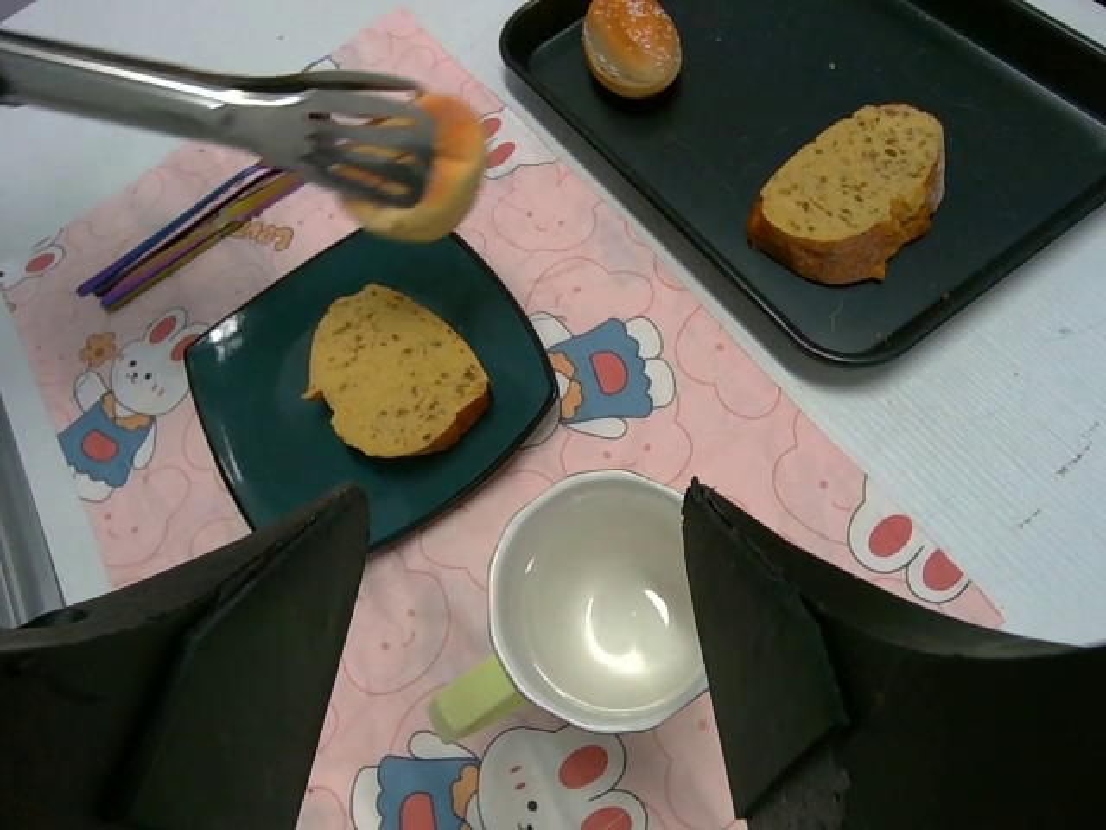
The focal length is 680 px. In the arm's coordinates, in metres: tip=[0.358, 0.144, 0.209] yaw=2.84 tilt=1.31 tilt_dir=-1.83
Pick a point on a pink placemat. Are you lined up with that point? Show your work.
Pink placemat: at (666, 402)
Where the gripper would land if lowered vertically: (603, 617)
Error right in the image ≈ 0.035 m
Error up in the image ≈ 0.111 m
Image right, in the arm's axes = (cos(yaw), sin(yaw)) = (cos(2.84), sin(2.84)) = (-0.955, 0.297)
Image up, in the arm's axes = (-sin(yaw), cos(yaw)) = (-0.297, -0.955)
Move = error right × image right + error up × image up = 0.035 × (-0.955, 0.297) + 0.111 × (-0.297, -0.955) = (-0.066, -0.096) m
Target = tip + move = (0.358, 0.144) + (-0.066, -0.096) = (0.292, 0.048) m
Distance to move = √((-0.066)² + (-0.096)²) = 0.116 m
Lined up (within 0.02 m)? 0.116 ≥ 0.02, so no
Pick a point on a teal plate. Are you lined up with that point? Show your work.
Teal plate: at (279, 450)
Where the gripper would land if lowered vertically: (603, 617)
Error right in the image ≈ -0.177 m
Error up in the image ≈ 0.092 m
Image right, in the arm's axes = (cos(yaw), sin(yaw)) = (cos(2.84), sin(2.84)) = (-0.955, 0.297)
Image up, in the arm's axes = (-sin(yaw), cos(yaw)) = (-0.297, -0.955)
Move = error right × image right + error up × image up = -0.177 × (-0.955, 0.297) + 0.092 × (-0.297, -0.955) = (0.142, -0.140) m
Target = tip + move = (0.358, 0.144) + (0.142, -0.140) = (0.500, 0.004) m
Distance to move = √(0.142² + (-0.140)²) = 0.199 m
Lined up (within 0.02 m)? 0.199 ≥ 0.02, so no
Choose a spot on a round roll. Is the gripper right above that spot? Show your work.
Round roll: at (631, 38)
Where the gripper would land if lowered vertically: (603, 617)
Error right in the image ≈ 0.028 m
Error up in the image ≈ 0.328 m
Image right, in the arm's axes = (cos(yaw), sin(yaw)) = (cos(2.84), sin(2.84)) = (-0.955, 0.297)
Image up, in the arm's axes = (-sin(yaw), cos(yaw)) = (-0.297, -0.955)
Move = error right × image right + error up × image up = 0.028 × (-0.955, 0.297) + 0.328 × (-0.297, -0.955) = (-0.124, -0.305) m
Target = tip + move = (0.358, 0.144) + (-0.124, -0.305) = (0.234, -0.161) m
Distance to move = √((-0.124)² + (-0.305)²) = 0.329 m
Lined up (within 0.02 m)? 0.329 ≥ 0.02, so no
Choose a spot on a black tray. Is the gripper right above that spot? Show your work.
Black tray: at (1011, 82)
Where the gripper would land if lowered vertically: (603, 617)
Error right in the image ≈ 0.244 m
Error up in the image ≈ 0.296 m
Image right, in the arm's axes = (cos(yaw), sin(yaw)) = (cos(2.84), sin(2.84)) = (-0.955, 0.297)
Image up, in the arm's axes = (-sin(yaw), cos(yaw)) = (-0.297, -0.955)
Move = error right × image right + error up × image up = 0.244 × (-0.955, 0.297) + 0.296 × (-0.297, -0.955) = (-0.321, -0.210) m
Target = tip + move = (0.358, 0.144) + (-0.321, -0.210) = (0.037, -0.066) m
Distance to move = √((-0.321)² + (-0.210)²) = 0.384 m
Lined up (within 0.02 m)? 0.384 ≥ 0.02, so no
